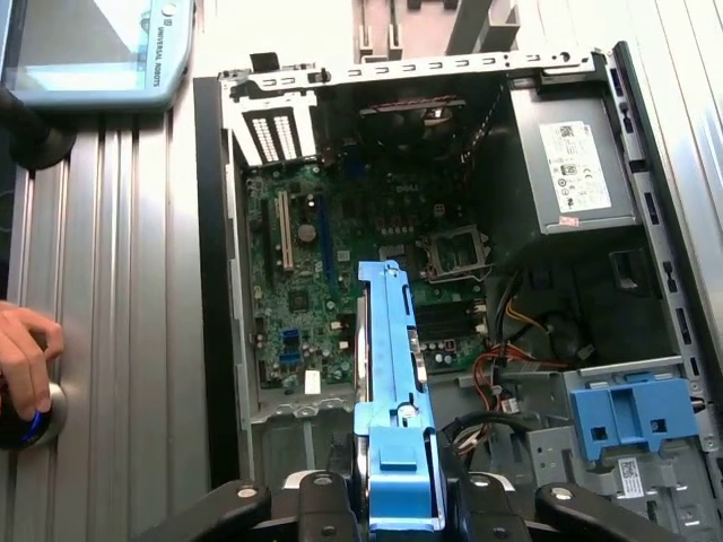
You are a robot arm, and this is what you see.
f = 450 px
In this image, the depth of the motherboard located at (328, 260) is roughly 0.48 m.
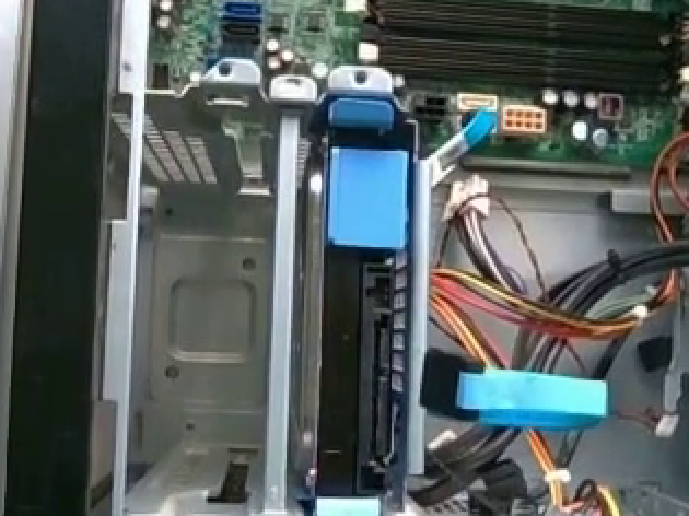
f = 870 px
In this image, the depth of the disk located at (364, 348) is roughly 0.24 m.
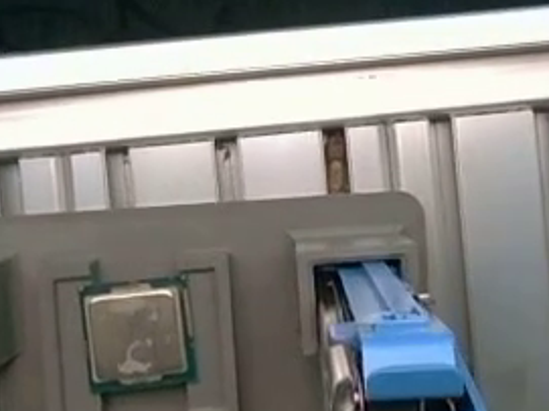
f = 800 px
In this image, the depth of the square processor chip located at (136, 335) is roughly 0.28 m.
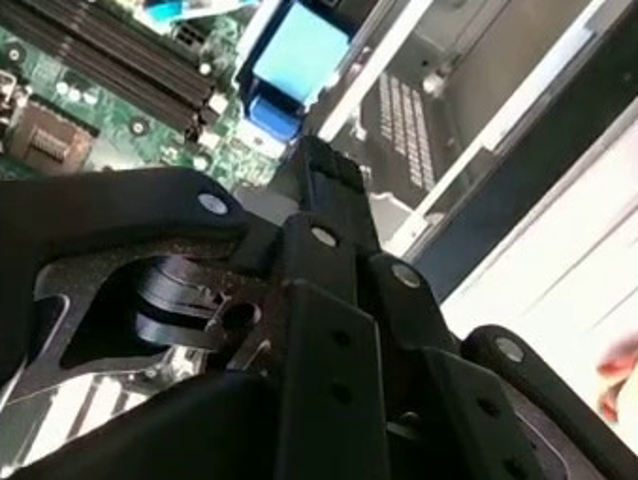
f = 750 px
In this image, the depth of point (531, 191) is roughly 0.24 m.
